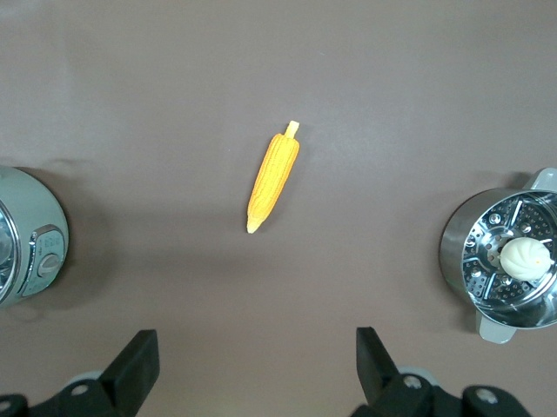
What distance is the corn from the robot's fingertips? Reply in plain English.
The gap is 43.1cm.
